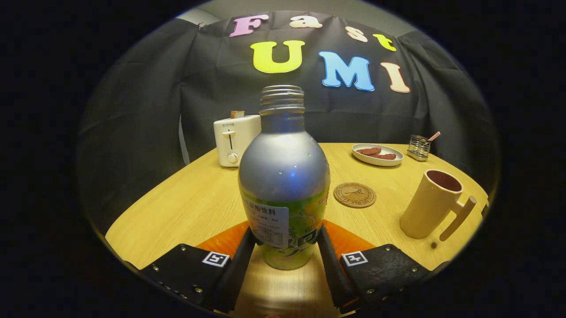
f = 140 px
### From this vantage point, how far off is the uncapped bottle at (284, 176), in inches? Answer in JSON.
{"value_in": 3.0}

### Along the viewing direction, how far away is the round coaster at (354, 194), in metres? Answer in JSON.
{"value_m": 0.244}

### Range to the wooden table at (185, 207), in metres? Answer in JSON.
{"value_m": 0.207}

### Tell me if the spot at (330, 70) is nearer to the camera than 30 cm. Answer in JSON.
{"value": false}

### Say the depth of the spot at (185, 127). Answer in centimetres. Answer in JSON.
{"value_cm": 65.8}

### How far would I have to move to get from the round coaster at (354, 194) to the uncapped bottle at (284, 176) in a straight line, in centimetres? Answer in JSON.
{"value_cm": 21.9}

